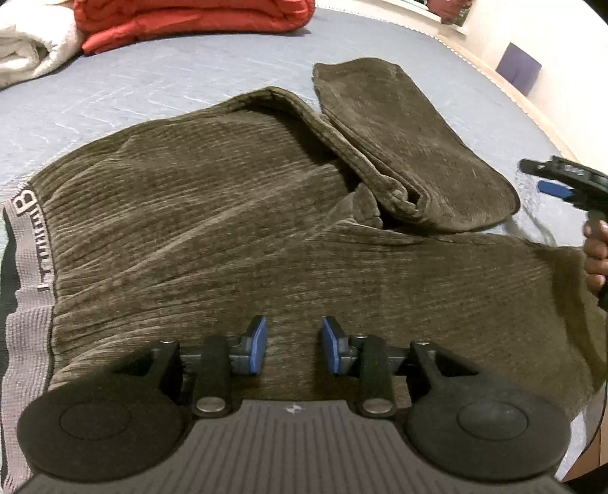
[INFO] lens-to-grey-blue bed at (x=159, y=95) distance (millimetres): 331
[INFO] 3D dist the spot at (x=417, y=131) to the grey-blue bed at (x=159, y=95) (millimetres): 374
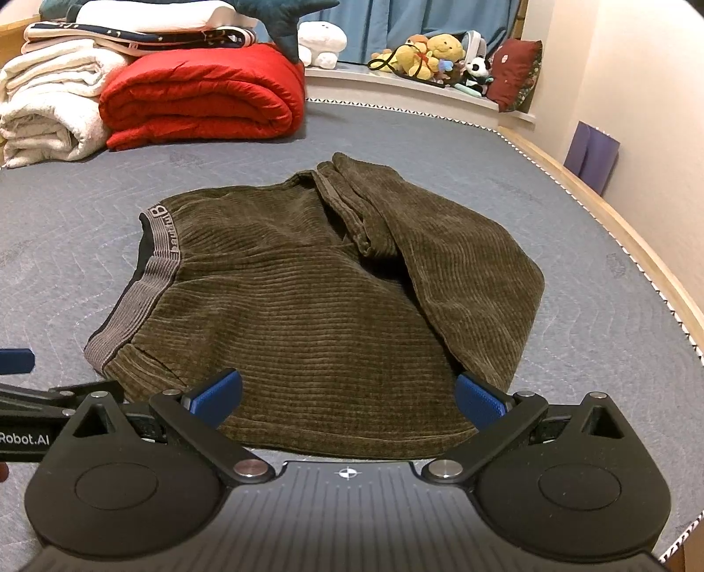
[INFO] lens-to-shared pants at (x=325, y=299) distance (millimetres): 349
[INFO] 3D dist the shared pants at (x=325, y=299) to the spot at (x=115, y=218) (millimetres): 431
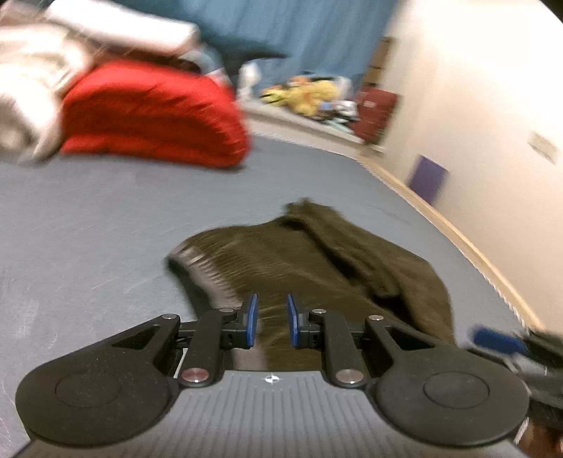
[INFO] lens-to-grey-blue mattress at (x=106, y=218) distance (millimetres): 443
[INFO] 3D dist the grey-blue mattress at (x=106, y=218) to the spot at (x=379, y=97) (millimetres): 1613
